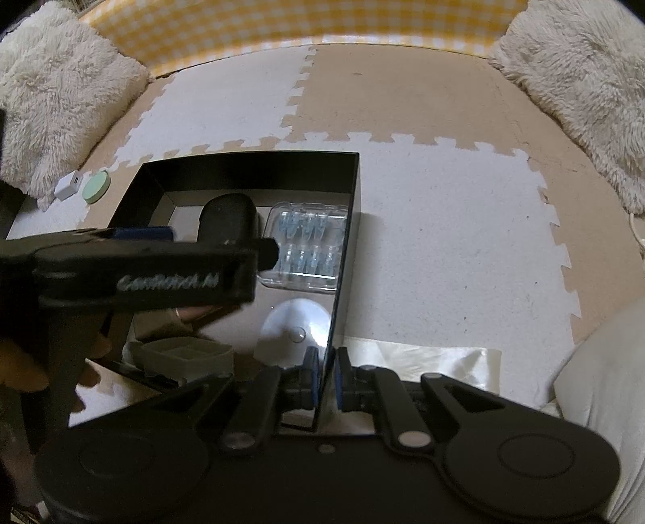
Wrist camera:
### Please give distance of the spot at pixel (277, 267) from the spot at pixel (485, 162). Give it in inches. Format: JSON
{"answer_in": 9.4}

### Q: distance between the spot at pixel (418, 359) and the spot at pixel (528, 195)? Give it in inches. Format: JSON
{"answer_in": 8.1}

### How far does the spot at pixel (351, 384) lie from the point of view of this shot? Give it in inches. Format: JSON
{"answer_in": 3.9}

### How far is the spot at pixel (528, 195) from me, looking through this camera? Give it in inches. Format: JSON
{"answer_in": 9.8}

### At what distance from the camera does the spot at pixel (277, 267) appear? Give it in inches. Format: JSON
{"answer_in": 9.1}

### depth of the spot at pixel (485, 162)
Give it in inches. Format: JSON
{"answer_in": 10.6}

